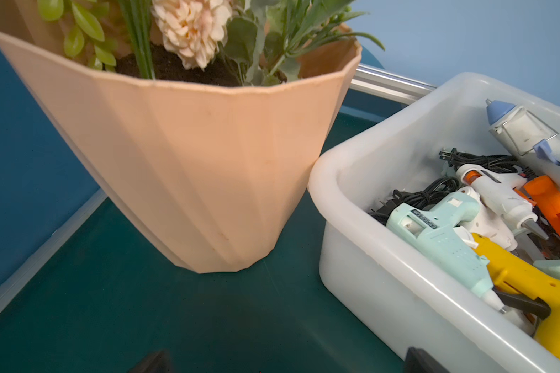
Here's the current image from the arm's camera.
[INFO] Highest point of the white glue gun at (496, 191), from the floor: 0.074 m
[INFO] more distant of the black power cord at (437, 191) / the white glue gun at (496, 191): the black power cord
